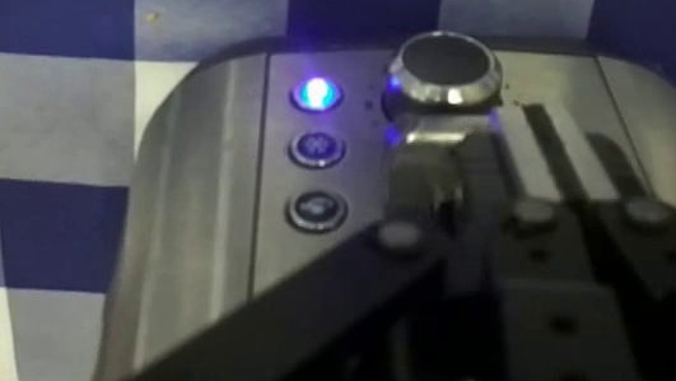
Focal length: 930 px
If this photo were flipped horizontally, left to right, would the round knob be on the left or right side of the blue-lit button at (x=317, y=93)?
left

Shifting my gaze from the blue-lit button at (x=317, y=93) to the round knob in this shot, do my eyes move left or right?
right

